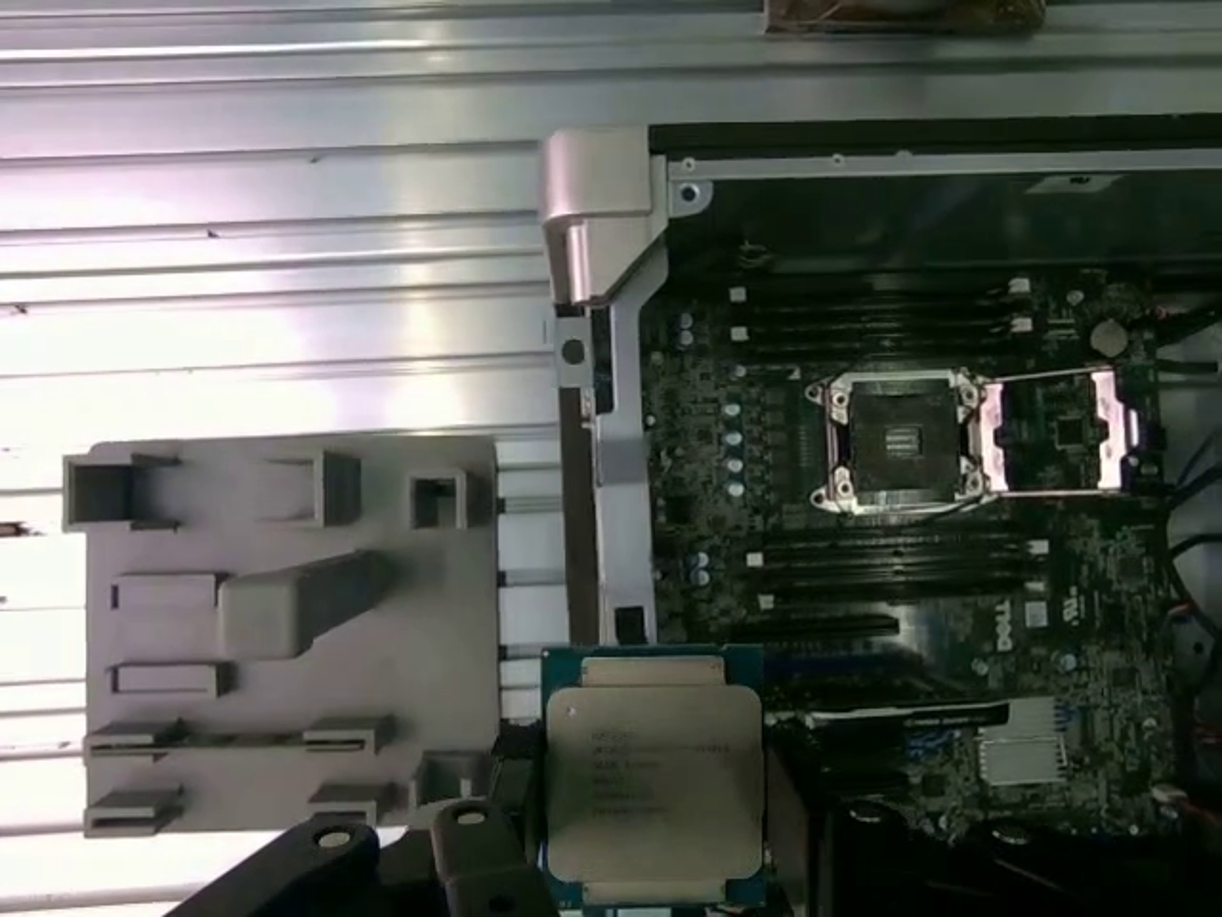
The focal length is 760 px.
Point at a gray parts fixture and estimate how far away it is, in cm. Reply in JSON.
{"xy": [291, 625], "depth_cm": 26.6}
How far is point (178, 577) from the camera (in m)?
0.39
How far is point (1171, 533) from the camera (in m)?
0.42
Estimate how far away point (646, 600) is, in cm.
24.6
